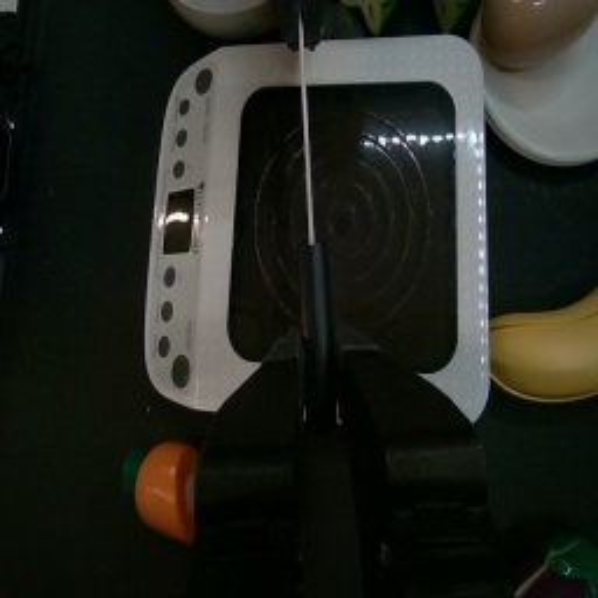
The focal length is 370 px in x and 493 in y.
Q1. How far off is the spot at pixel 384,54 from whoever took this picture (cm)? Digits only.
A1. 19.1

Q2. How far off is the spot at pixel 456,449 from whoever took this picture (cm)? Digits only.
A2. 7.2

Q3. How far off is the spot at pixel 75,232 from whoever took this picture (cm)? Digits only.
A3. 23.8

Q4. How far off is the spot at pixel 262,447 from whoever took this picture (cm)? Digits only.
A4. 7.4

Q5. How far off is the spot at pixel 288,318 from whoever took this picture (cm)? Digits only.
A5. 18.3

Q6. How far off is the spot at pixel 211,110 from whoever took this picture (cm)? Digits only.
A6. 19.8

